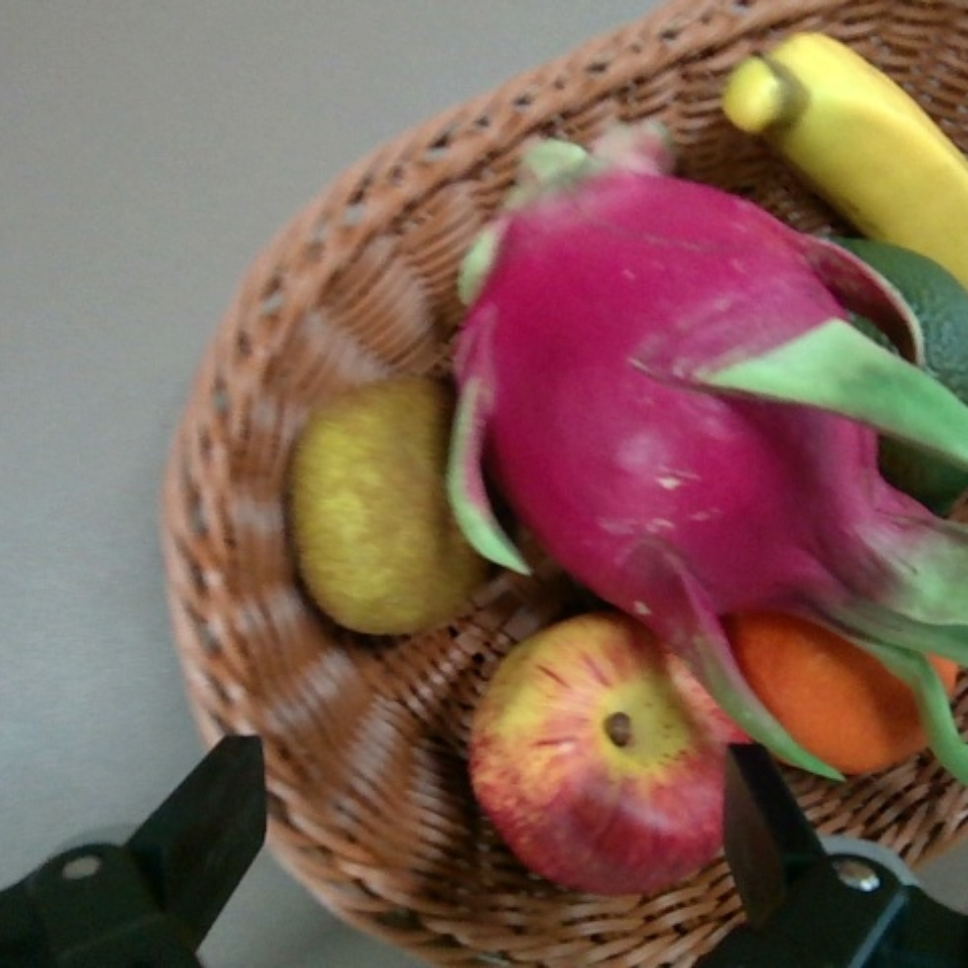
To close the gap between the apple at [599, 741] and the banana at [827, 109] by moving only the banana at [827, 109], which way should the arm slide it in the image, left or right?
Left
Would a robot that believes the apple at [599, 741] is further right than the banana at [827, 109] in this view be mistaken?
Yes
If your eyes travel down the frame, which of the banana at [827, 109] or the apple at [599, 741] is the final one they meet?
The apple
